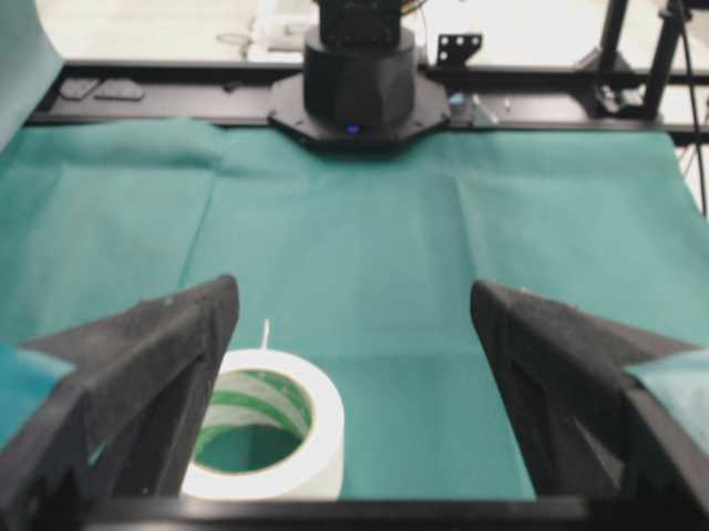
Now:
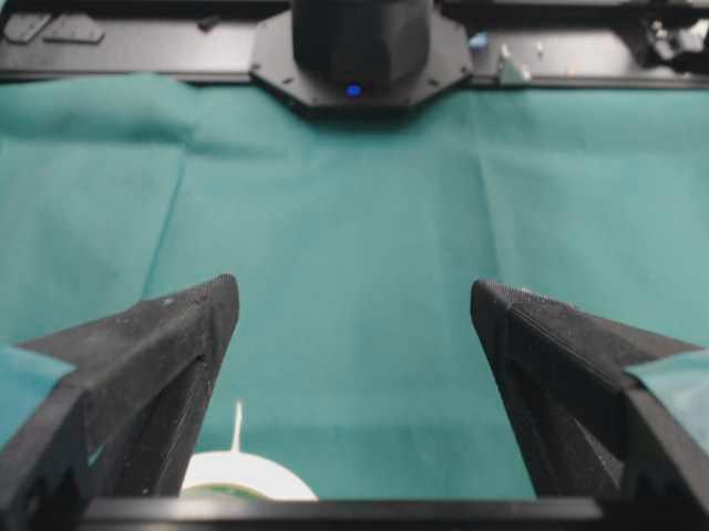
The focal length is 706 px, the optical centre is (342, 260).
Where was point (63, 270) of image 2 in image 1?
[119, 256]
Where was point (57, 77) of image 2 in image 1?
[107, 121]
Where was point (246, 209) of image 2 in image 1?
[266, 215]
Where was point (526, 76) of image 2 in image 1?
[495, 121]
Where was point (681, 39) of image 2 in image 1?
[624, 96]
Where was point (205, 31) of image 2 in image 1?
[229, 91]
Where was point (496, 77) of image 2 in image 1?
[470, 122]
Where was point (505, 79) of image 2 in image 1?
[477, 122]
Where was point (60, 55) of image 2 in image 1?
[108, 108]
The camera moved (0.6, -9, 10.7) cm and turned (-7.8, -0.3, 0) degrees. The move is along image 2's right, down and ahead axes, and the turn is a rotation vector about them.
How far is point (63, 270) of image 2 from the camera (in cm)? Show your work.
In image 1: (119, 256)
Lens distortion: small
Corrected for the turn = (119, 256) rotated by (7.8, 0.3, 0) degrees = (121, 159)
Disparity in y = 159 - 270 = -111 px
Pixels from centre = 159 - 260 = -101 px
Depth = (focal length · move down - pixels from centre · move ahead) / disparity = (706 · (-9) - (-101) · 10.7) / (-111) = (-6354 - (-1080.7)) / (-111) = -5273.3 / (-111) = 47.5 cm
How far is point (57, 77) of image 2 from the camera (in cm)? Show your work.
In image 1: (107, 121)
Lens distortion: small
Corrected for the turn = (107, 121) rotated by (7.8, 0.3, 0) degrees = (102, 18)
Disparity in y = 18 - 77 = -59 px
Pixels from centre = 18 - 260 = -242 px
Depth = (focal length · move down - pixels from centre · move ahead) / disparity = (706 · (-9) - (-242) · 10.7) / (-59) = (-6354 - (-2589.4)) / (-59) = -3764.6 / (-59) = 63.8 cm
